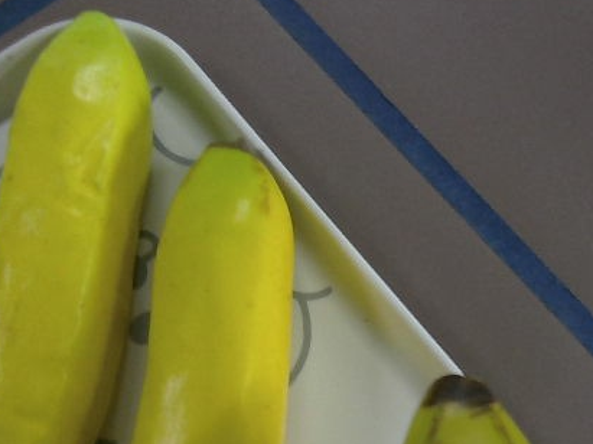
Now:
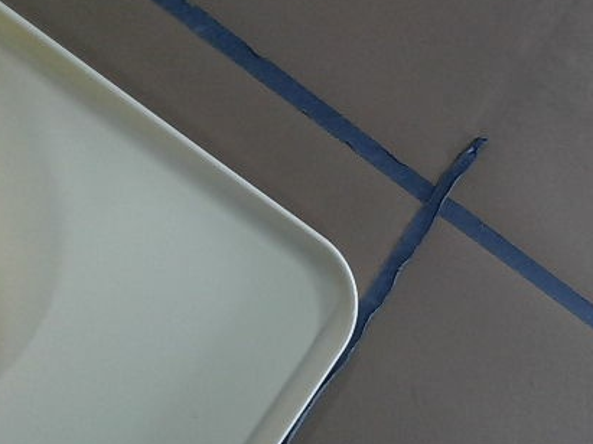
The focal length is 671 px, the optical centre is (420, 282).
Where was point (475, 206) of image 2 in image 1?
out of view
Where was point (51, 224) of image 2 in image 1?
out of view
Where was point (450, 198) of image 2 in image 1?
out of view
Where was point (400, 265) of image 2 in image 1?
out of view
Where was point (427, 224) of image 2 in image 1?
out of view
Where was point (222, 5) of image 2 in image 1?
out of view
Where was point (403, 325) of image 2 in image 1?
out of view
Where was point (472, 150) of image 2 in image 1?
out of view
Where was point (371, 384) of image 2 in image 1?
out of view
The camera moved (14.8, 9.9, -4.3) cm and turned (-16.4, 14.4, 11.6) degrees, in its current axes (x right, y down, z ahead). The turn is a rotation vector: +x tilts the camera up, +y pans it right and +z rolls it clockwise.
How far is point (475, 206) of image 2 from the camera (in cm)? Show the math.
Same point in image 1: out of view, so can't triangulate
Depth ≈ 32.2 cm
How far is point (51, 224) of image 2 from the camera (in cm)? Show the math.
Same point in image 1: out of view, so can't triangulate
Depth ≈ 26.0 cm
